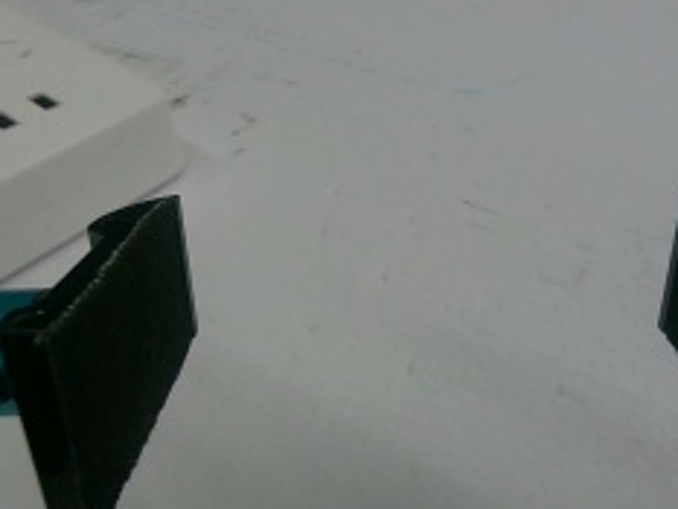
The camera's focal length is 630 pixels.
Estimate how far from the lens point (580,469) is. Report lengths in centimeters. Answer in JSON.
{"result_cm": 13.9}

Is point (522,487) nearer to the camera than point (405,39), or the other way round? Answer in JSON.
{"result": "point (522,487)"}

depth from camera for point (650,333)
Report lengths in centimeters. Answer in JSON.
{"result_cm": 16.6}

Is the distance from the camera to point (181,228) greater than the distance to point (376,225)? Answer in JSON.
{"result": false}

